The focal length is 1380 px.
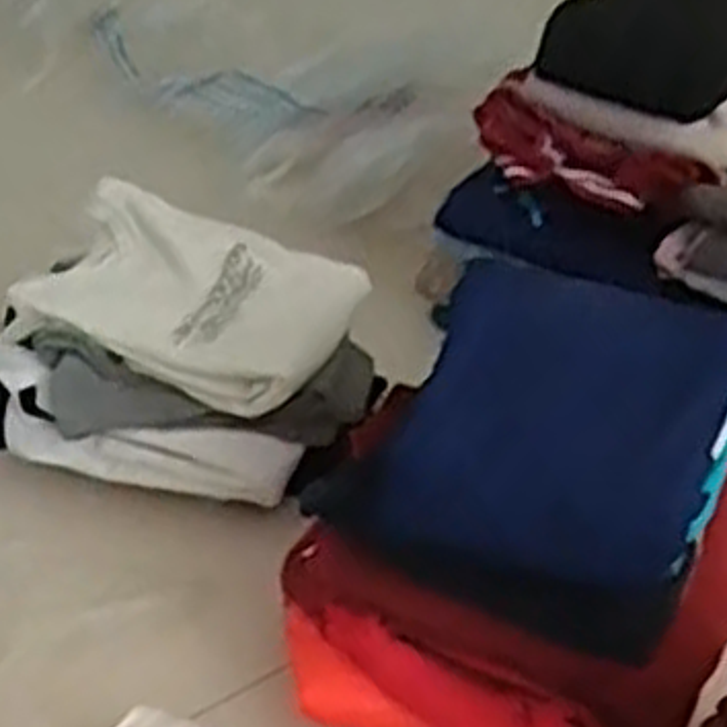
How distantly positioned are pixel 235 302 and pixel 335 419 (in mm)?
126

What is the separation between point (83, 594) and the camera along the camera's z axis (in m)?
1.01

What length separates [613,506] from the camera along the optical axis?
0.85 m

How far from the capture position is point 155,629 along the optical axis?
1.01 m

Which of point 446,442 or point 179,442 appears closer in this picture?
point 446,442

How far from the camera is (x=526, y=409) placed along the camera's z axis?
0.92 meters

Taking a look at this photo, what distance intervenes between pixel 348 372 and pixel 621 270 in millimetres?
255

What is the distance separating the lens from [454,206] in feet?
4.06

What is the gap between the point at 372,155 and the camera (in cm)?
142.2

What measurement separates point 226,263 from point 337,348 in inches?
4.86

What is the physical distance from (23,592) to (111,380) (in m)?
0.19

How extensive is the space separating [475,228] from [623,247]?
0.13 metres

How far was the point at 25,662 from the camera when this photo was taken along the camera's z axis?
942 mm

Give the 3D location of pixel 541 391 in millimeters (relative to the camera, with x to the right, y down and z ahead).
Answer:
(118, 19, 933)

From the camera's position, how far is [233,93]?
161.9 cm

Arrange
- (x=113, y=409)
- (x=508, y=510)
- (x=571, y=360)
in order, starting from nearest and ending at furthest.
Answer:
(x=508, y=510) < (x=571, y=360) < (x=113, y=409)

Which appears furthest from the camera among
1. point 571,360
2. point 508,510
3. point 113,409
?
point 113,409

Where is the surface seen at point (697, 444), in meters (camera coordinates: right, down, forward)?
(0.206, 0.051, 0.869)

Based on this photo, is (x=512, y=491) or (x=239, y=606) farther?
(x=239, y=606)

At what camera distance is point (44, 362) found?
3.578 feet

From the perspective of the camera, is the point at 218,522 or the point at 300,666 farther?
the point at 218,522

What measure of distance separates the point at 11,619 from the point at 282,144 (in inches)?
28.59

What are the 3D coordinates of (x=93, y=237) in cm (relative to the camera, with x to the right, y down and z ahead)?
(-23.5, -10.9, 120.1)
